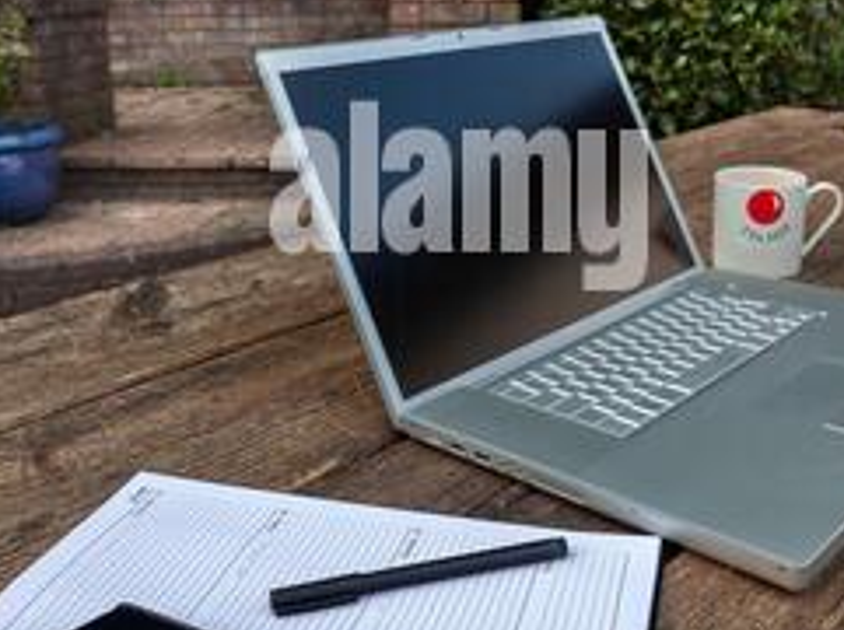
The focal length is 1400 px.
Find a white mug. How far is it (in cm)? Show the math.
Position in the image: (768, 218)
Edge pixels: (716, 243), (835, 187)
Apparent size = √((835 - 716)² + (243 - 187)²) = 132 px
Physical size ≈ 9.2 cm
Distance = focal length × physical size / apparent size = 1400 × 9.2 / 132 = 97.6 cm
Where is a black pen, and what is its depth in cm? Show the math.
Position in the image: (411, 575)
Edge pixels: (271, 603), (565, 544)
Apparent size = √((565 - 271)² + (603 - 544)²) = 300 px
Physical size ≈ 12.5 cm
Distance = focal length × physical size / apparent size = 1400 × 12.5 / 300 = 58.3 cm
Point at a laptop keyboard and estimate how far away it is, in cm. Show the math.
Position in the image: (653, 358)
Edge pixels: (499, 397), (817, 313)
Apparent size = √((817 - 499)² + (397 - 313)²) = 329 px
Physical size ≈ 18.8 cm
Distance = focal length × physical size / apparent size = 1400 × 18.8 / 329 = 80.0 cm
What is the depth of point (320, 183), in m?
0.743
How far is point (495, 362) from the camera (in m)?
0.790
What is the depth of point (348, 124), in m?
0.768
